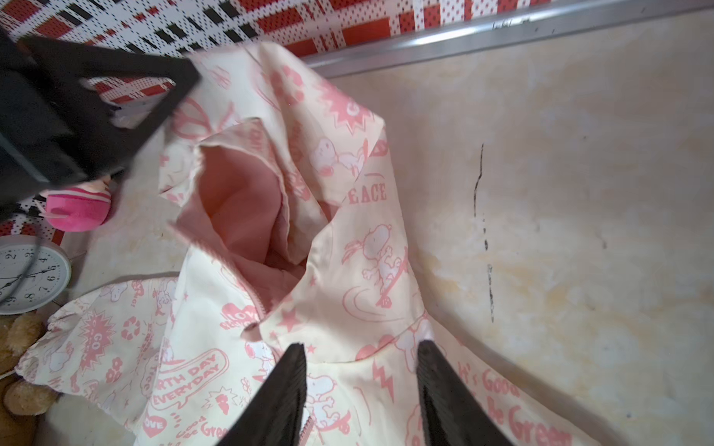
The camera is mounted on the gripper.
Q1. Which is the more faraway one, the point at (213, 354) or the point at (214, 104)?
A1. the point at (213, 354)

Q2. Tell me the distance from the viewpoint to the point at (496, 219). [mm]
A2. 223 mm

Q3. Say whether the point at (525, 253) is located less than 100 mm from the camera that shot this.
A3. no

